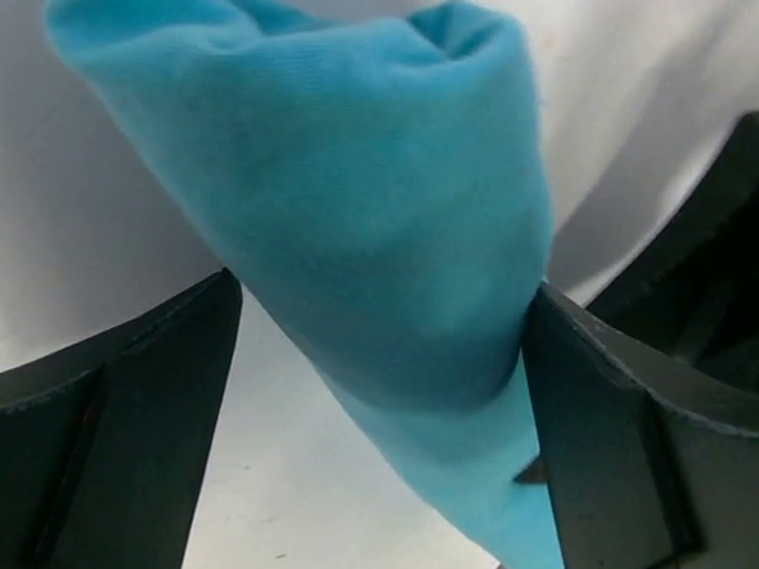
side-to-side offset of the teal cloth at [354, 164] from fingertips
In cm, please.
Answer: Left by 0.2 centimetres
